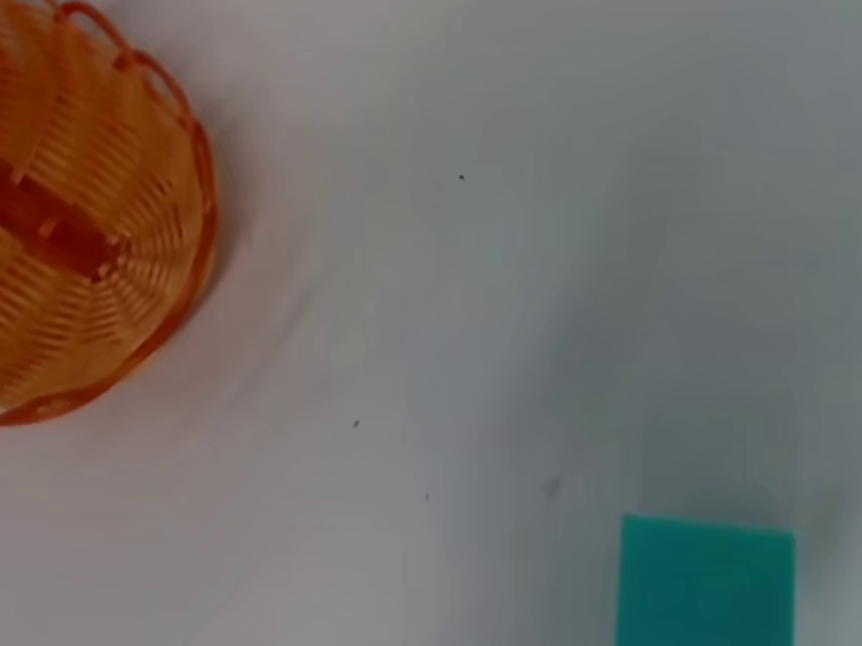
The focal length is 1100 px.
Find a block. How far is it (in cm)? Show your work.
Position in the image: (708, 583)
Edge pixels: (618, 580), (795, 580)
Apparent size = 795 - 618 = 177 px
Actual size ≈ 4.3 cm
Depth = focal length * actual size / apparent size = 1100 * 4.3 / 177 = 26.7 cm
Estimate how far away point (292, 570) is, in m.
0.330
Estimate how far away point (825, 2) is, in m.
0.335
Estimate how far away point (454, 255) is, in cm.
33.6
